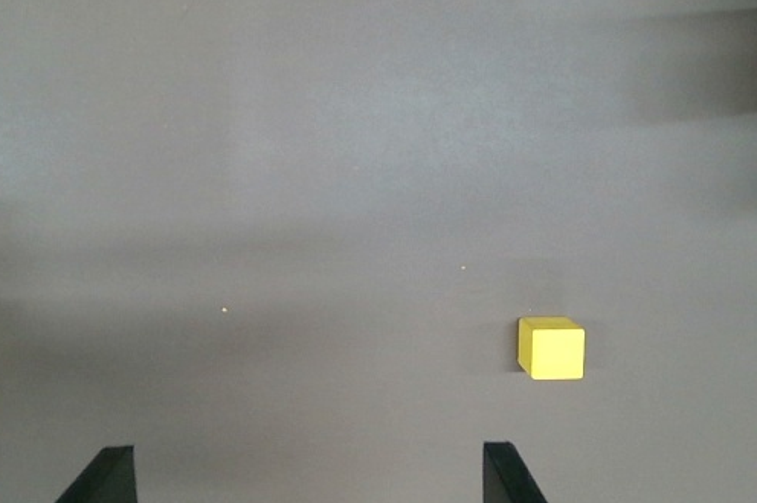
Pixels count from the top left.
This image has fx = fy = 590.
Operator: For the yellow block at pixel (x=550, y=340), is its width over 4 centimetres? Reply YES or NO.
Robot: YES.
